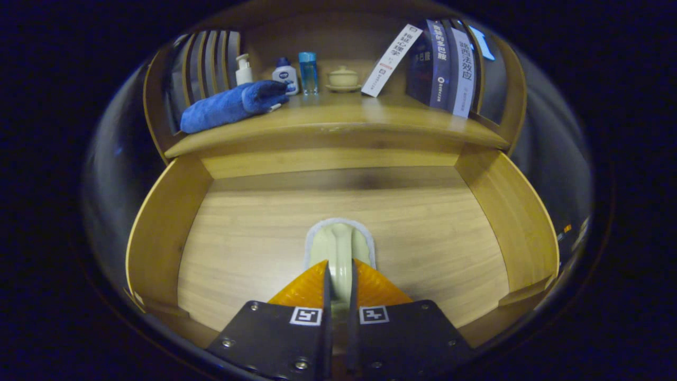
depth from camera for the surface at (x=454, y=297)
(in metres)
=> 0.13 metres
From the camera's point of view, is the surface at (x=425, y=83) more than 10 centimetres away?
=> yes
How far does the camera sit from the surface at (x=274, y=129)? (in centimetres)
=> 16 centimetres
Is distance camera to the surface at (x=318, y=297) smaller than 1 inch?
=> no
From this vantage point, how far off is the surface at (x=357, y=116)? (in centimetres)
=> 18 centimetres
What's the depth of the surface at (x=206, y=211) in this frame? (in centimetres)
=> 23 centimetres
